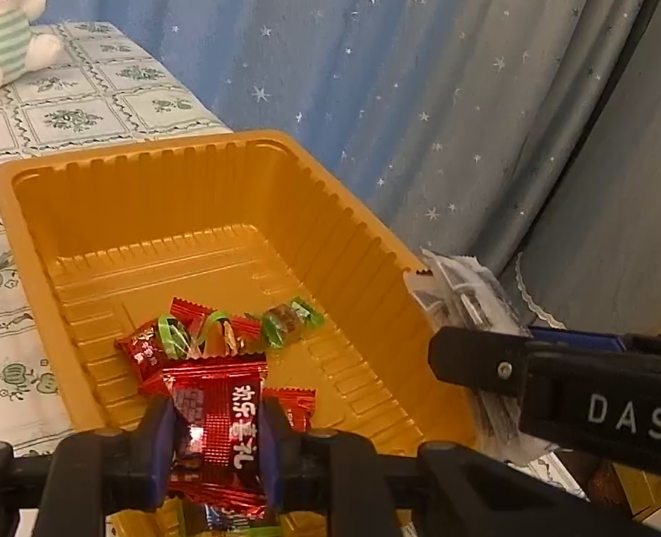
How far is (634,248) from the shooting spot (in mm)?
995

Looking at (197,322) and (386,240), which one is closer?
(197,322)

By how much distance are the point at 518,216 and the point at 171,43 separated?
2.841 ft

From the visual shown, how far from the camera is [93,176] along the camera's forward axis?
305 mm

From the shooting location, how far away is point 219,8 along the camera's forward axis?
0.77 metres

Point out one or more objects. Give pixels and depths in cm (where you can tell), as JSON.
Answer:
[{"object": "red candy packet", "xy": [222, 436], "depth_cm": 14.1}, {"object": "orange tray", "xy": [30, 225]}]

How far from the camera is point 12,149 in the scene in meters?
0.38

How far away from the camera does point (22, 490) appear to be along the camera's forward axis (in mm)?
80

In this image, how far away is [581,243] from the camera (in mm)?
1068

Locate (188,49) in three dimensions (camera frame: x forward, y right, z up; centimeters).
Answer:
(79.5, -21.4, 35.1)

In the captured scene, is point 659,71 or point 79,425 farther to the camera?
point 659,71

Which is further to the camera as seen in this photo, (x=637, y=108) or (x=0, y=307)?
(x=637, y=108)

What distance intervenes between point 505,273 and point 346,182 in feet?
1.56

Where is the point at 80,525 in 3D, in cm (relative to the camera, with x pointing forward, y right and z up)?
(6.3, -3.3, -3.6)

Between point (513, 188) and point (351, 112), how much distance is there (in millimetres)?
448

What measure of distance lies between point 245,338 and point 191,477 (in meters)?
0.17

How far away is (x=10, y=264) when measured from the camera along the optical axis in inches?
11.68

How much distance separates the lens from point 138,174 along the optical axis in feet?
1.07
